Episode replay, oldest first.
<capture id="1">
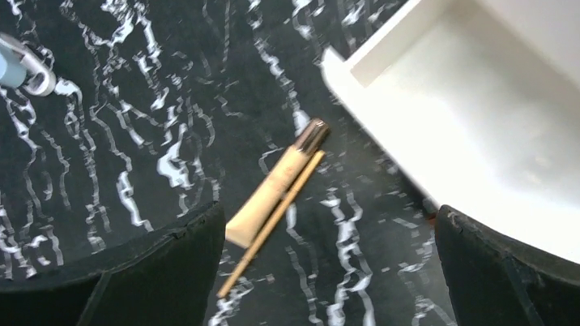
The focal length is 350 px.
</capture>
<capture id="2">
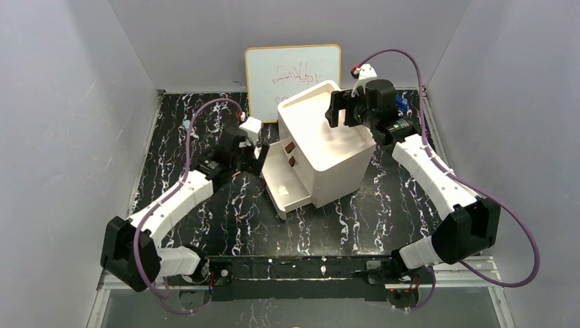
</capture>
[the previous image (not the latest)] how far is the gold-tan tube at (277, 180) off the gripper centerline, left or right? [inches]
1.7 in left, more or less.
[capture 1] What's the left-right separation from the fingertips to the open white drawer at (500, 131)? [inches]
5.2 in right.
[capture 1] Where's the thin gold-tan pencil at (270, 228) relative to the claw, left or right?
The thin gold-tan pencil at (270, 228)? left.
